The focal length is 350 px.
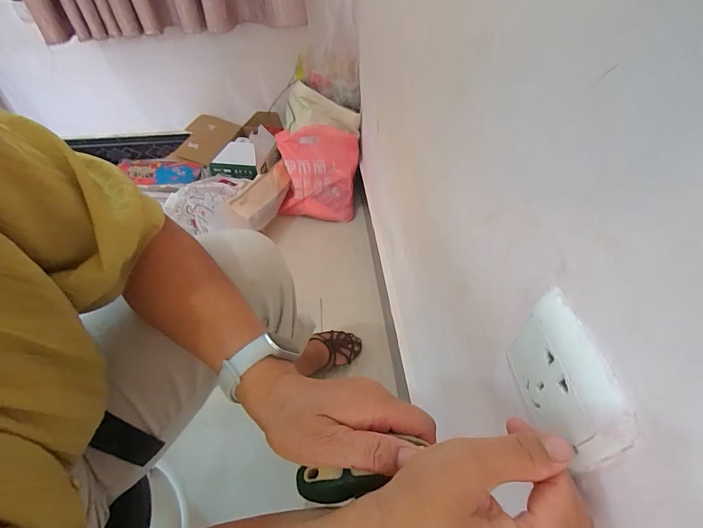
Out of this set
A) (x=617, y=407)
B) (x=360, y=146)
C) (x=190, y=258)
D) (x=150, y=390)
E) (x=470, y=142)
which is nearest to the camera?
(x=617, y=407)

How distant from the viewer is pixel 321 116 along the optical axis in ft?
3.525

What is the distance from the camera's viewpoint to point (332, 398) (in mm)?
226

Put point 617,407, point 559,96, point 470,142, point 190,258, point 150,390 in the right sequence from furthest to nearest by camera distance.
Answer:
point 470,142 → point 559,96 → point 150,390 → point 190,258 → point 617,407

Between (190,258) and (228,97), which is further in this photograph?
(228,97)

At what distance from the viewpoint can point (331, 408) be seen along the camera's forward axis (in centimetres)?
22.0

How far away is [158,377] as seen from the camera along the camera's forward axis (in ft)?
1.207

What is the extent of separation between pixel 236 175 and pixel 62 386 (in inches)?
35.73

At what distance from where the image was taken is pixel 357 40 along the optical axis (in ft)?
3.039

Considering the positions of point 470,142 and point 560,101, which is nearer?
point 560,101

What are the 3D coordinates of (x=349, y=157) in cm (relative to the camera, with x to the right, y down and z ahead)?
(-0.6, -34.9, 114.3)

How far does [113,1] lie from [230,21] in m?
0.270

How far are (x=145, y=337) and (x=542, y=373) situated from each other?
359 mm

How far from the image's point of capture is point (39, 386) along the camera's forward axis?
22.4 centimetres

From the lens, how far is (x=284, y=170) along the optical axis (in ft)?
3.672

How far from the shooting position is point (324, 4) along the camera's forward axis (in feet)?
2.937

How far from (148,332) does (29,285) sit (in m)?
0.158

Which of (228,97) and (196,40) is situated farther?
(228,97)

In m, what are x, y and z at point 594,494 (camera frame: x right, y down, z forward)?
(0.131, 0.125, 0.188)

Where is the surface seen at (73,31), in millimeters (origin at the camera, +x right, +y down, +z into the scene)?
(-690, -577, 865)

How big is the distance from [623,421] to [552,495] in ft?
0.159

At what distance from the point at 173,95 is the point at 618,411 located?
1.394 metres

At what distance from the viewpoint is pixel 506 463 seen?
0.548 ft
